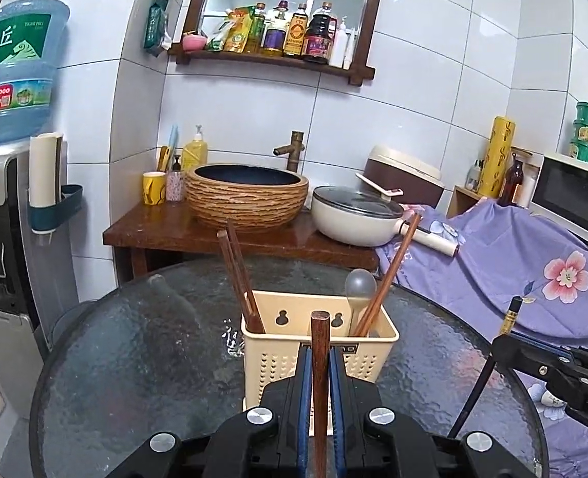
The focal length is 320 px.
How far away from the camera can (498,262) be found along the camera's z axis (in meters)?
0.849

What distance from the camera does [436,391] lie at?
15.85 inches

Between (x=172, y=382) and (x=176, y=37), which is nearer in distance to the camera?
(x=172, y=382)

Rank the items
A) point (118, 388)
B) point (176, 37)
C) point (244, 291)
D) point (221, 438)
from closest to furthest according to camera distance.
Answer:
point (221, 438), point (244, 291), point (118, 388), point (176, 37)

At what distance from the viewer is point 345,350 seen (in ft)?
0.872

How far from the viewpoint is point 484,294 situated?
0.756 meters

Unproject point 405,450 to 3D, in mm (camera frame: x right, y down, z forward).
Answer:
(24, 47, 56)

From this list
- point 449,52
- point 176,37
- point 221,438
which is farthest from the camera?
point 449,52

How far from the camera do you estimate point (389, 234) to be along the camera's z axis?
879mm

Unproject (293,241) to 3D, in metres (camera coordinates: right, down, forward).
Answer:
(-0.002, 0.007, 0.890)

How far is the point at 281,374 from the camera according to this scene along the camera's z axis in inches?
10.64

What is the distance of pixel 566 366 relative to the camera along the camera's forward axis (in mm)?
106

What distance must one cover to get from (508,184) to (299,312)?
3.530 feet

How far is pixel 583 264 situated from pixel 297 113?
110.2cm

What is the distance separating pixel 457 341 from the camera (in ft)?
1.743

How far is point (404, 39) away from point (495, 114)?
555 millimetres

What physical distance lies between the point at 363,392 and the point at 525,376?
0.798 meters

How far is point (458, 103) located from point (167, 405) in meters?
1.458

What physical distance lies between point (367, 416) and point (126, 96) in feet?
3.294

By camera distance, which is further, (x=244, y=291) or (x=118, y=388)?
(x=118, y=388)

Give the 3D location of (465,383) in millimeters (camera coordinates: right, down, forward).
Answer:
(277, 231, 418)

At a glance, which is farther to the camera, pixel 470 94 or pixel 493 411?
pixel 470 94

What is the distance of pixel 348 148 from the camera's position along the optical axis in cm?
122.2
